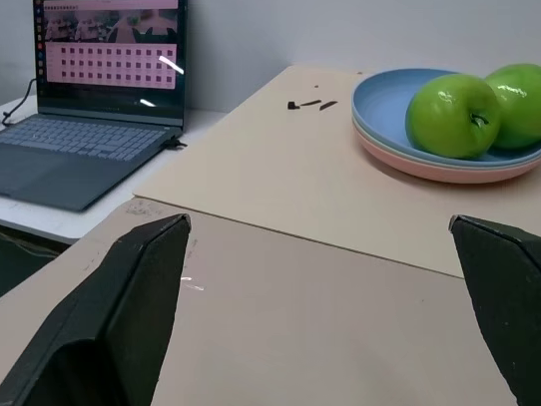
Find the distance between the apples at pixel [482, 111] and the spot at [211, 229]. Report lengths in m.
0.236 metres

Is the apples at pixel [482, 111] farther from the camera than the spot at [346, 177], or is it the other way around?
the spot at [346, 177]

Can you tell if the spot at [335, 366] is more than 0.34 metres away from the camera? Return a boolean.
false

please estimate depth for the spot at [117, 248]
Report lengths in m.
0.077 metres

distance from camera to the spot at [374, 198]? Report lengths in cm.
32.7 centimetres

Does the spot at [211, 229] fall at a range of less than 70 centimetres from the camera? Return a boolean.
true

